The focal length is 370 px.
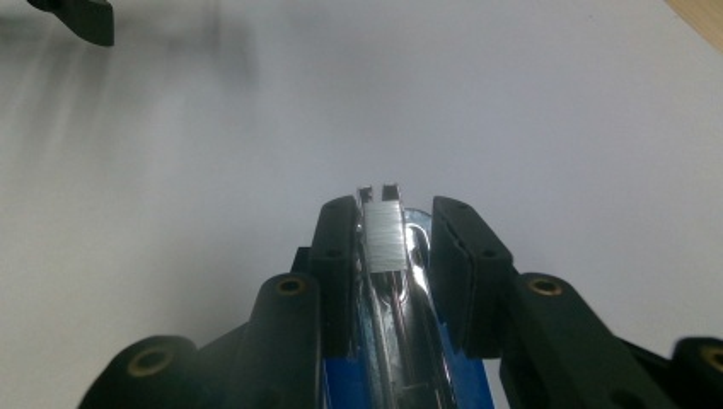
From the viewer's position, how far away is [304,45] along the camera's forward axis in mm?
251

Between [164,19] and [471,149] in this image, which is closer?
[471,149]

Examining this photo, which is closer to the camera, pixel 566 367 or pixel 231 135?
pixel 566 367

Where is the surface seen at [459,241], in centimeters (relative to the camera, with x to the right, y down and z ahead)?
(2.1, 0.8, 8.0)

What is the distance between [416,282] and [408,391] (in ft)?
0.08

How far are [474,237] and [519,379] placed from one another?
0.03 metres

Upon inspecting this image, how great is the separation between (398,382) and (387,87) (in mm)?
177

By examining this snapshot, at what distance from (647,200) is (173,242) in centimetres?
22.1

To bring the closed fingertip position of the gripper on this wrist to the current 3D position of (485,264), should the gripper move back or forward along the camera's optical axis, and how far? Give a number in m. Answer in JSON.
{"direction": "back", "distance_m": 0.040}

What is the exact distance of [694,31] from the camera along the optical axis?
24.2 centimetres

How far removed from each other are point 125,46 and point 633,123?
0.33 meters

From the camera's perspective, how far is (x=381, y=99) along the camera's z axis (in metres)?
0.22

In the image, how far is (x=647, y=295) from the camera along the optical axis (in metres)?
0.15

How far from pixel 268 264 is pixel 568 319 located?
0.12 meters

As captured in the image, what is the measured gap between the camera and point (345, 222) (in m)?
0.09

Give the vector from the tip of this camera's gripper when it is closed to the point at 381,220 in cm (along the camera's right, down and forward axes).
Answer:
(-0.3, -0.2, -1.0)

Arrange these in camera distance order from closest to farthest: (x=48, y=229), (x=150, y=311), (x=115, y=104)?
(x=150, y=311) → (x=48, y=229) → (x=115, y=104)

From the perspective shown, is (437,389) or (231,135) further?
(231,135)

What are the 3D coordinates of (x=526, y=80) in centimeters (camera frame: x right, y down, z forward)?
(9.9, -7.4, 22.2)

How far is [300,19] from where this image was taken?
10.61 inches

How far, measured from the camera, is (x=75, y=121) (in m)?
0.22

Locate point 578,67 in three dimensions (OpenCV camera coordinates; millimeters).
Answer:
(135, -84, 227)

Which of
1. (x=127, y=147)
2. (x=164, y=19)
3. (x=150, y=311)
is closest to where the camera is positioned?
(x=150, y=311)

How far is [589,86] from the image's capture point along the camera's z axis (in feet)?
0.71

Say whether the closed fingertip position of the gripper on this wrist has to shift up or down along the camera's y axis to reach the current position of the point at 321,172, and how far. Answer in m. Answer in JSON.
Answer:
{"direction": "up", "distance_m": 0.022}

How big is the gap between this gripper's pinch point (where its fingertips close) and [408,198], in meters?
0.07

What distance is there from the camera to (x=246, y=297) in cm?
15.4
